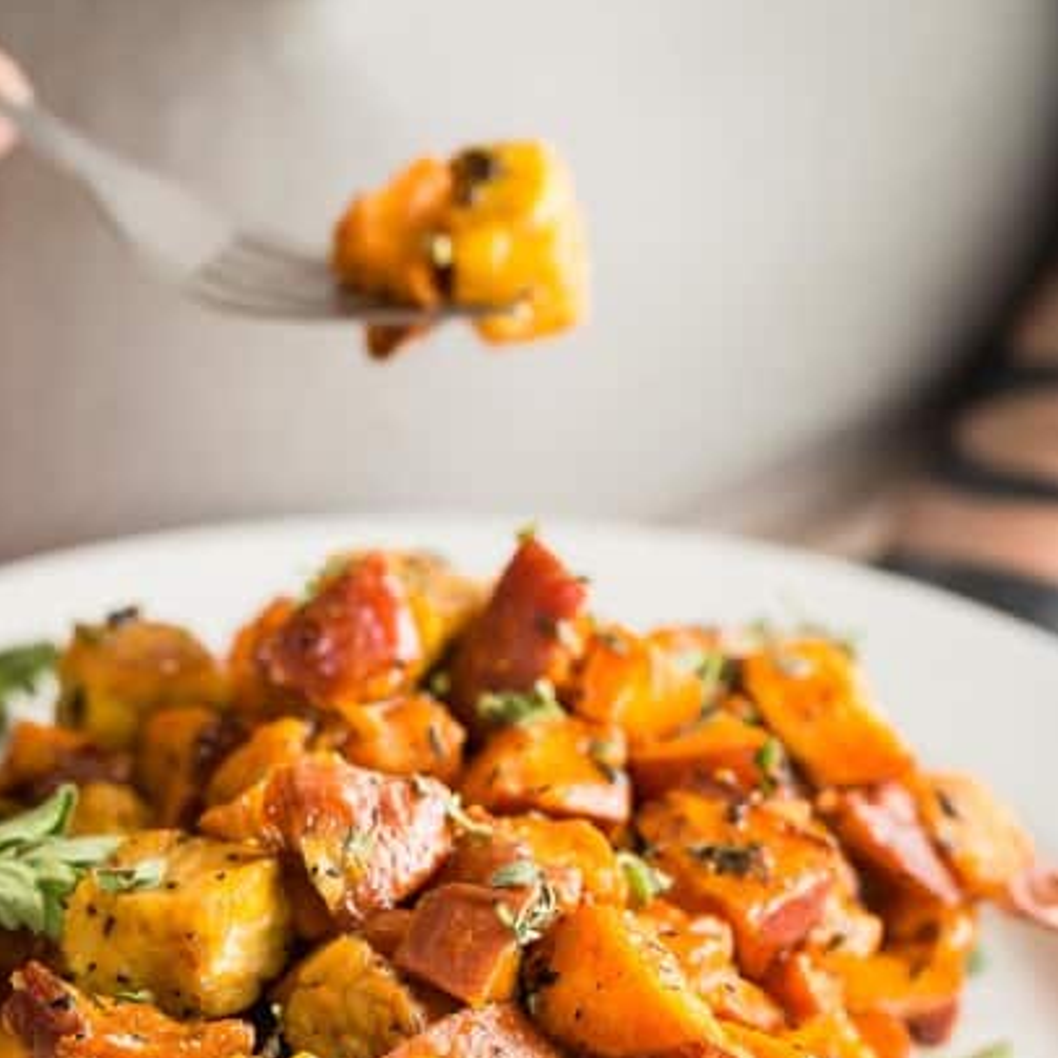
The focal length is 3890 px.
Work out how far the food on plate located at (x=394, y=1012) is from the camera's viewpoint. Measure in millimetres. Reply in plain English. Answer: Along the camera's viewing axis, the food on plate located at (x=394, y=1012) is 543 mm out.
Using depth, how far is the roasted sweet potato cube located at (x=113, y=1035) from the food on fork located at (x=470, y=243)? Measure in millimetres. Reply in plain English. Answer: The food on fork located at (x=470, y=243) lies at a distance from the roasted sweet potato cube located at (x=113, y=1035) of about 163 mm.
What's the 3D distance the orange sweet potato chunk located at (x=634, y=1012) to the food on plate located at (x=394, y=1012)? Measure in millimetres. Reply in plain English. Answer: A string stretched from the orange sweet potato chunk located at (x=634, y=1012) to the food on plate located at (x=394, y=1012) would measure 34 mm.
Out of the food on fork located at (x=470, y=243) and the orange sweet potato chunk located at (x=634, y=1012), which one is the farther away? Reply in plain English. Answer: Ranking the food on fork located at (x=470, y=243) and the orange sweet potato chunk located at (x=634, y=1012) by depth, the farther comes out as the food on fork.
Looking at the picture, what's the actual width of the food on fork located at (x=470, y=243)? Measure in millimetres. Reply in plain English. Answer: Width-wise, the food on fork located at (x=470, y=243) comes in at 40 mm.
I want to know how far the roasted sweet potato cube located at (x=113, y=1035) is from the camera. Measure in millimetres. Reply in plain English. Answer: The camera sees the roasted sweet potato cube located at (x=113, y=1035) at a depth of 539 mm.
